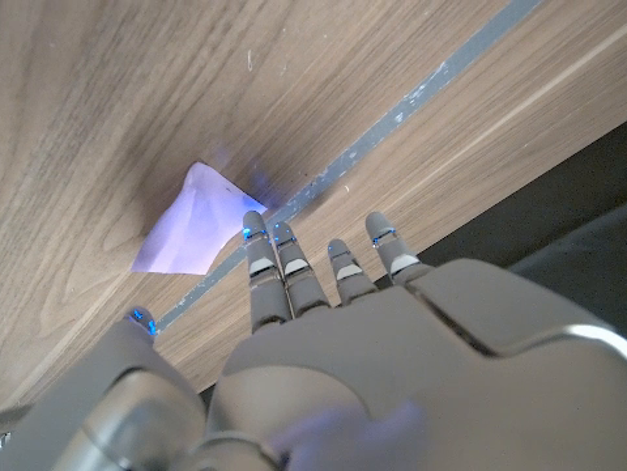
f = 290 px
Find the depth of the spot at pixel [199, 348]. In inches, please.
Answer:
14.9 inches
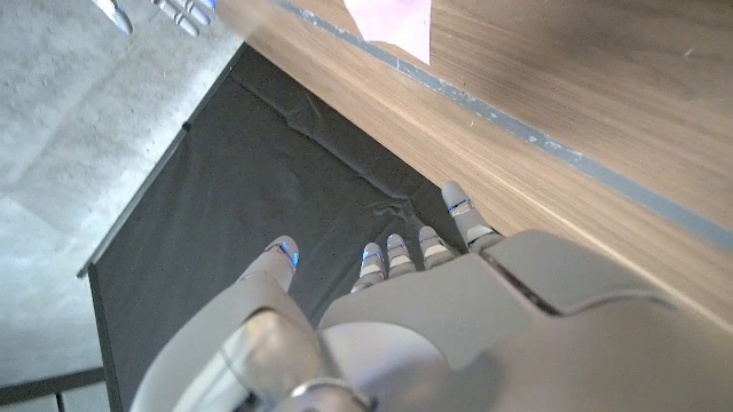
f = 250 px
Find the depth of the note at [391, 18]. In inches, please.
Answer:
8.9 inches
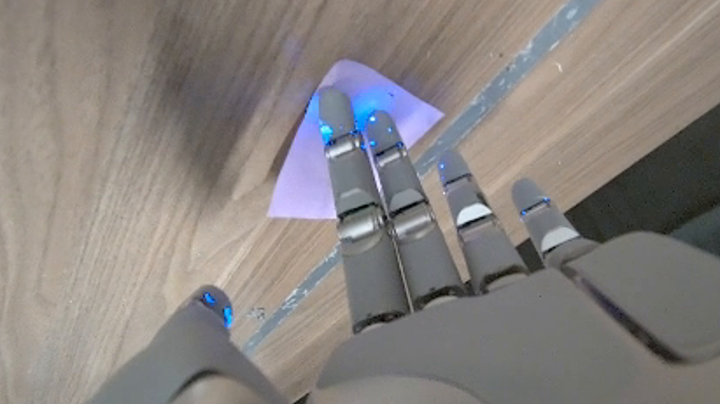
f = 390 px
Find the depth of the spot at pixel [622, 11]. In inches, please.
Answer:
7.4 inches
